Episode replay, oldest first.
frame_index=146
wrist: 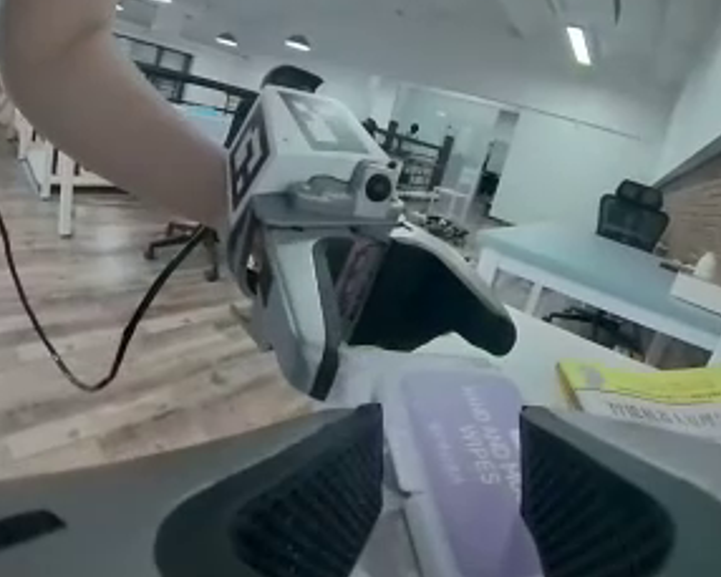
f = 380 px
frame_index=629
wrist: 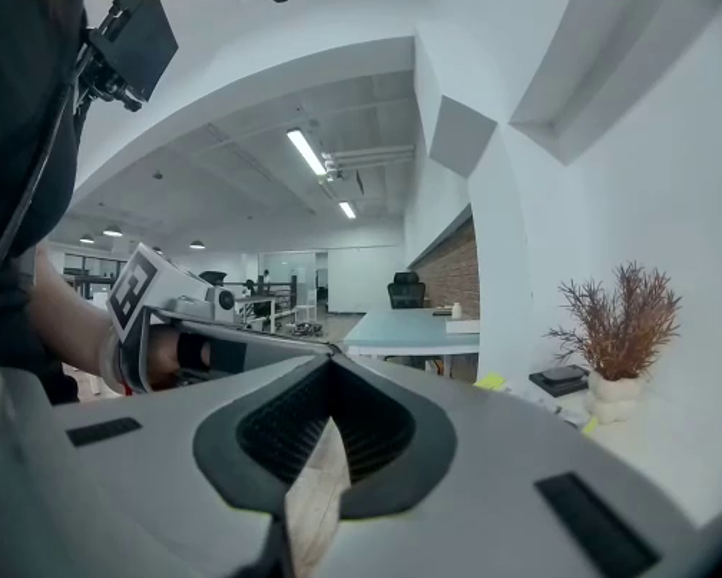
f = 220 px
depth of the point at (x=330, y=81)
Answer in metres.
0.87 m
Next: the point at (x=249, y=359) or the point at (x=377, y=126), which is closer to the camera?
The point at (x=249, y=359)
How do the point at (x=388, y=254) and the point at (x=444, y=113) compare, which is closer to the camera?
The point at (x=444, y=113)
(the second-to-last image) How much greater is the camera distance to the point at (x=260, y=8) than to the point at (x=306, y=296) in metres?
4.79 m
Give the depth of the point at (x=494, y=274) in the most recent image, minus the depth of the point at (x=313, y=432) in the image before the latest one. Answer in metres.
0.66 m
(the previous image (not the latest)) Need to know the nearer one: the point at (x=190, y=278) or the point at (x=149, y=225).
The point at (x=190, y=278)
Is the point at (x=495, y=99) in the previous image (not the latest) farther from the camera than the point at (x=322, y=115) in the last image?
Yes
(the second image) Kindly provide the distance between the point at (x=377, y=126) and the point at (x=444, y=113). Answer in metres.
2.58 m
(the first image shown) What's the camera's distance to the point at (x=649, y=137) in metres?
3.68 m
